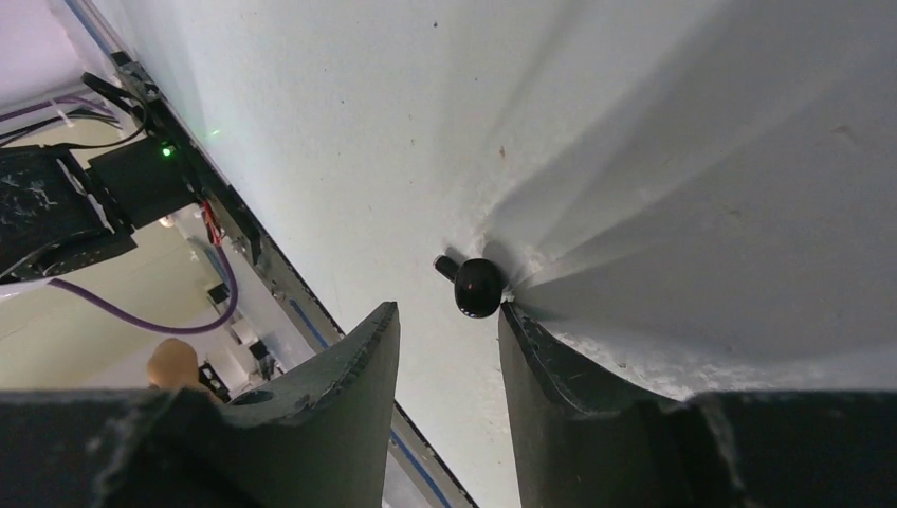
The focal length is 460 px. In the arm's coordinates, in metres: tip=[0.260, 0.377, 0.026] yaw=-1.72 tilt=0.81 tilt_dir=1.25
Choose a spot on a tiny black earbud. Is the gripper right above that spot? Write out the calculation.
Tiny black earbud: pixel (478, 288)
Going straight down, the gripper lands at: (453, 306)
Error right in the picture ≈ 0.008 m
Error up in the picture ≈ 0.012 m
Picture right, in the arm's axes = (cos(yaw), sin(yaw)) = (cos(-1.72), sin(-1.72)) = (-0.149, -0.989)
Picture up, in the arm's axes = (-sin(yaw), cos(yaw)) = (0.989, -0.149)
Move = error right · picture right + error up · picture up = 0.008 · (-0.149, -0.989) + 0.012 · (0.989, -0.149) = (0.011, -0.010) m
Goal = tip + move = (0.260, 0.377) + (0.011, -0.010) = (0.271, 0.367) m
Distance to move = √(0.011² + (-0.010)²) = 0.015 m
Lined up (within 0.02 m)? 0.015 < 0.02, so yes
